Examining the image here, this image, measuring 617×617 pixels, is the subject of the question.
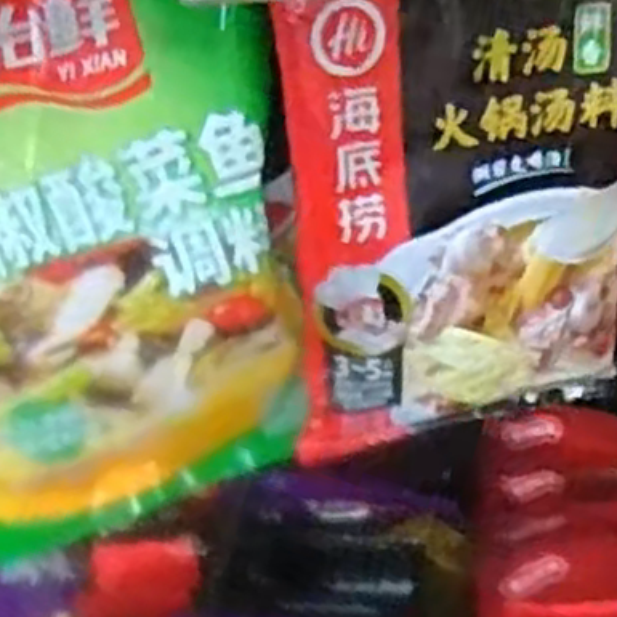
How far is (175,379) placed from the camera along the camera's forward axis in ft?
1.46

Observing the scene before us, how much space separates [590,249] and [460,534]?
14.9 cm

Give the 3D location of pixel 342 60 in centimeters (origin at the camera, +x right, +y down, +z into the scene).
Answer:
(1.2, -8.7, 39.2)

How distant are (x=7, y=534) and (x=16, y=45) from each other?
209 mm

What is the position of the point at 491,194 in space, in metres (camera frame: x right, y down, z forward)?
(0.071, -0.044, 0.430)

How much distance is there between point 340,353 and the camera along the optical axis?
0.45 meters

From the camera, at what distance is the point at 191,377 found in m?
0.45

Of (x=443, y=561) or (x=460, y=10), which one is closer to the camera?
(x=460, y=10)

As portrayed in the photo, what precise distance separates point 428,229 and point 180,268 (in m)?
0.10

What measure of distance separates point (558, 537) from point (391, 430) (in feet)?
0.34

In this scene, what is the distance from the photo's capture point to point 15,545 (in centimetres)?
48.3

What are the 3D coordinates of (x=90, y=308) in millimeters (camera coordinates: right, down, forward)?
(-83, 0, 425)

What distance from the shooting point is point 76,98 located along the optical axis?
0.40 m

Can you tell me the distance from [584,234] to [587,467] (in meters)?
0.14

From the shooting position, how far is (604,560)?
48.7 centimetres

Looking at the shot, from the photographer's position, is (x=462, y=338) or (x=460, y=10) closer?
(x=460, y=10)

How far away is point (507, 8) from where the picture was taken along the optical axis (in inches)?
15.89

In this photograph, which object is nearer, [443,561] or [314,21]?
[314,21]

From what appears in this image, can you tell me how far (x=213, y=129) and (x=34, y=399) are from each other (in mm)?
129

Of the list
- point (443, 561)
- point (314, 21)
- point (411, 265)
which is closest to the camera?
point (314, 21)

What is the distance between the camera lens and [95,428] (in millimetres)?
450

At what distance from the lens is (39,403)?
1.447ft

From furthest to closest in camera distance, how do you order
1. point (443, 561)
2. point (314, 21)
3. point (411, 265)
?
1. point (443, 561)
2. point (411, 265)
3. point (314, 21)
